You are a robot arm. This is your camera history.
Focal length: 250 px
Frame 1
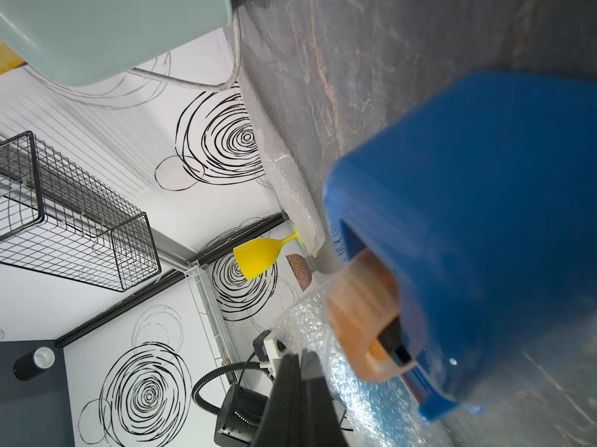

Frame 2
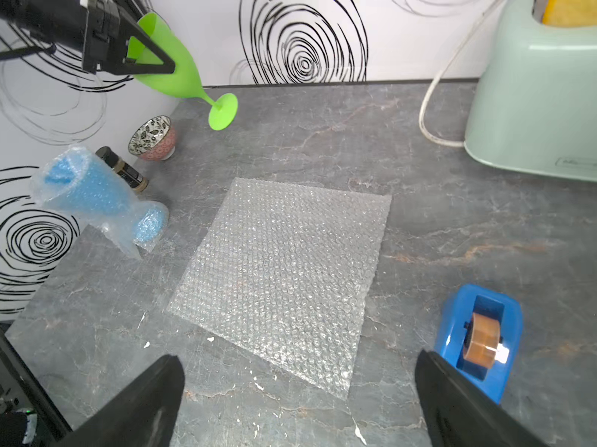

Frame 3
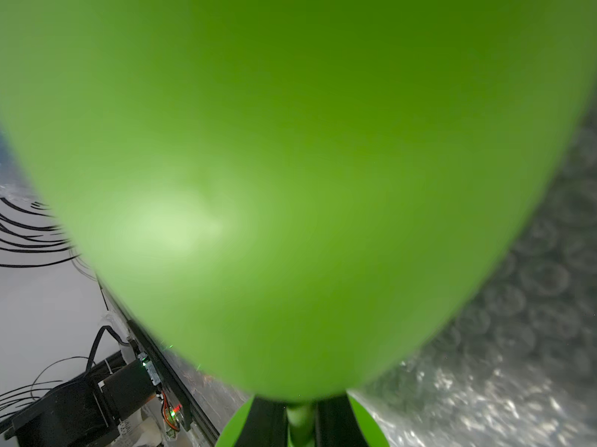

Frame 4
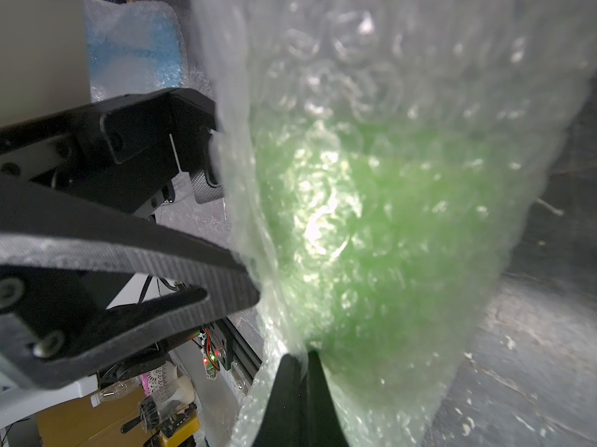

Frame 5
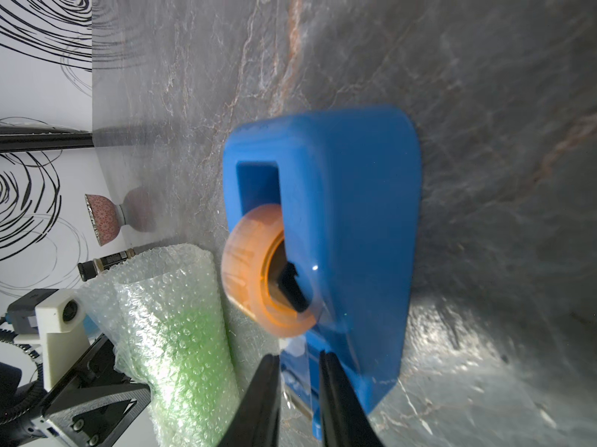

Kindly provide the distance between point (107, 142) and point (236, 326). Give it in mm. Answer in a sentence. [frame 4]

That's roughly 283 mm.

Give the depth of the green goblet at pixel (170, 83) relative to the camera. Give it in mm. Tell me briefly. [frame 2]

Depth: 400 mm.

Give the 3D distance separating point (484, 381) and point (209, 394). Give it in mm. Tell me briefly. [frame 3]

Somewhere around 296 mm.

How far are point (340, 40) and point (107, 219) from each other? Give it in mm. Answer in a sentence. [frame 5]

I'd say 647 mm.

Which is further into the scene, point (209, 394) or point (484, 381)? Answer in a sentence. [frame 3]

I'd go with point (209, 394).

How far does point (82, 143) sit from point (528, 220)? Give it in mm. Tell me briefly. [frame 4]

Just about 177 mm.

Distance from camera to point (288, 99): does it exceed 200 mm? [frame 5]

no

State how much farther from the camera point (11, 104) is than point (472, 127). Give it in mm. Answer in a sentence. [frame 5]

It's 488 mm deeper.

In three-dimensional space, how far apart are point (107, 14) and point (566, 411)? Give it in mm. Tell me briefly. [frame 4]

Somewhere around 404 mm.

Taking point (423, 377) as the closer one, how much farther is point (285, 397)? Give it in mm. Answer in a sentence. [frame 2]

Depth difference is 203 mm.

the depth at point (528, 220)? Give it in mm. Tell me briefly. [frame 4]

Estimated at 94 mm.

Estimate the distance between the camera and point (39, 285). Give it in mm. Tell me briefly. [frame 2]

604 mm from the camera.

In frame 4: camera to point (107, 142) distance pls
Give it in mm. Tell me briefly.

Maybe 104 mm.

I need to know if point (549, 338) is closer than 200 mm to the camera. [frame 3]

yes

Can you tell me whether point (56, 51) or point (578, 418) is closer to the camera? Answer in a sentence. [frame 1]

Point (578, 418) is nearer the lens.

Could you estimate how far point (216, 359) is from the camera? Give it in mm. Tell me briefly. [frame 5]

Somewhere near 255 mm.

